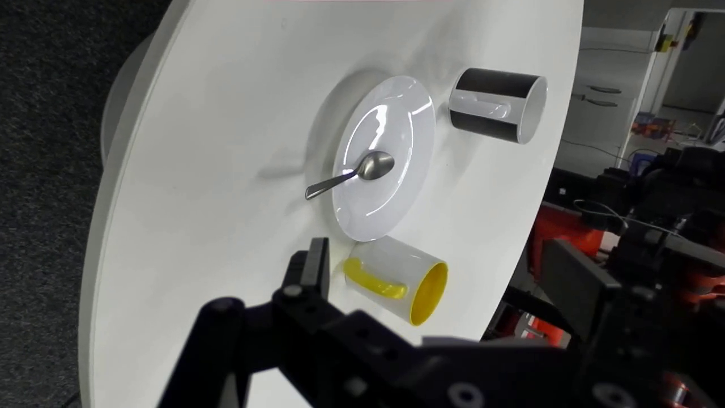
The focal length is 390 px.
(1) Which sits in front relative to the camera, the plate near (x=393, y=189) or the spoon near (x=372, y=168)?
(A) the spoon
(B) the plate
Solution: A
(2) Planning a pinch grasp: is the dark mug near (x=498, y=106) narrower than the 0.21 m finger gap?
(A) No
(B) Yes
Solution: B
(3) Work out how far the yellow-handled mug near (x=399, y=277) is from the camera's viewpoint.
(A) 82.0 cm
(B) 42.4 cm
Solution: B
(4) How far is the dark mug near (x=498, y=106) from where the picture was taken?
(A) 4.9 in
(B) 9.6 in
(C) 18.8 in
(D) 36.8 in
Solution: C
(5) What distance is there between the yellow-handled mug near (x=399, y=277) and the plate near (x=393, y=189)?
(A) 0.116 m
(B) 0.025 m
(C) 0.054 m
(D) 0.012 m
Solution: A
